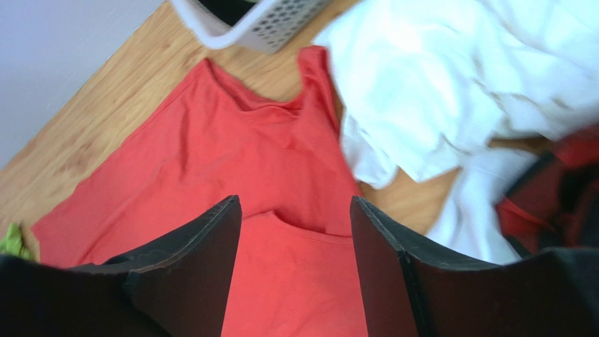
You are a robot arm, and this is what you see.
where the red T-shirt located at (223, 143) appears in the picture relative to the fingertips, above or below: above
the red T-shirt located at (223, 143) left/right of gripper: left
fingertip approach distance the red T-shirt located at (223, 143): 0.213 meters
